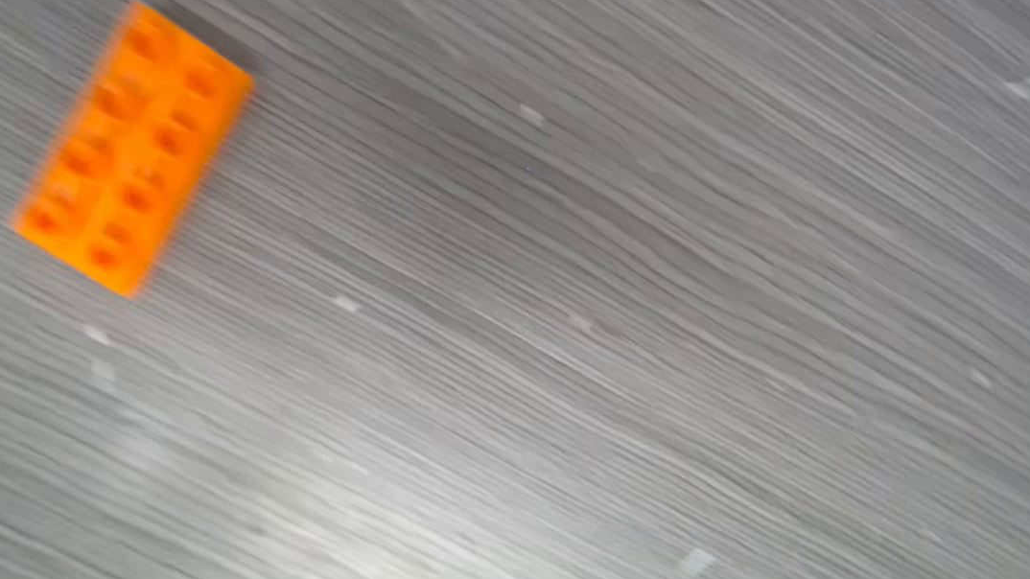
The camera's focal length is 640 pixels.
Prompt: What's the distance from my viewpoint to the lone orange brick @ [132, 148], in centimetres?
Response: 16.2 centimetres

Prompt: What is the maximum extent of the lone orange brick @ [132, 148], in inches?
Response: 2.5 inches

